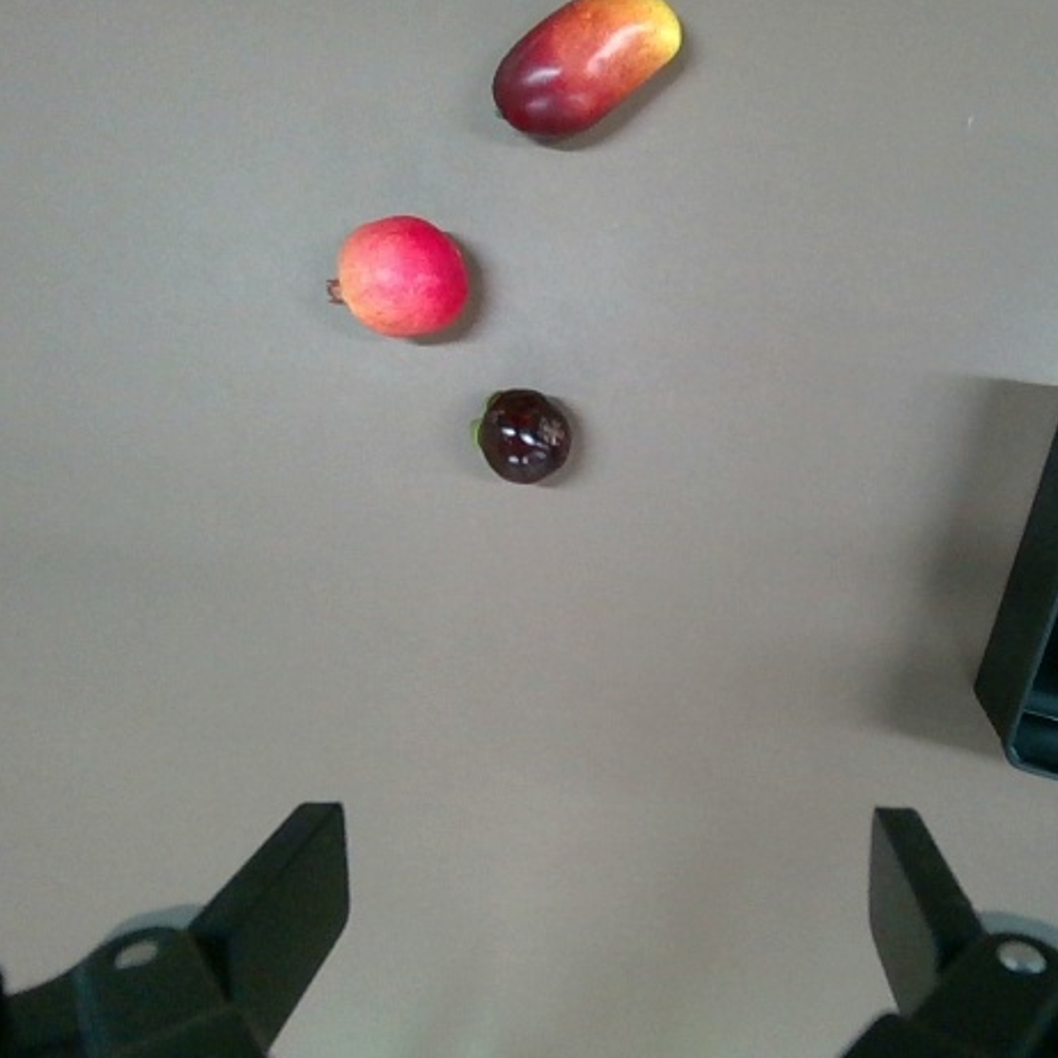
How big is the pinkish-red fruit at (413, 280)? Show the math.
Physical size: about 7.7 cm
Endpoints: (340, 256), (464, 297)
Size in pixels = sqrt((464 - 340)^2 + (297 - 256)^2) = 131 px
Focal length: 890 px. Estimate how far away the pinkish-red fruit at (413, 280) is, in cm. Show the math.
Depth = focal length * physical size / size in pixels = 890 * 7.7 / 131 = 52.3 cm
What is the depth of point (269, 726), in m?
0.65
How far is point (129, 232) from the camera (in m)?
0.61
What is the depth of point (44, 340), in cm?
62.2
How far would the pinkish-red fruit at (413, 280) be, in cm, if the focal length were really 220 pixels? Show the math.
Depth = focal length * physical size / size in pixels = 220 * 7.7 / 131 = 12.9 cm
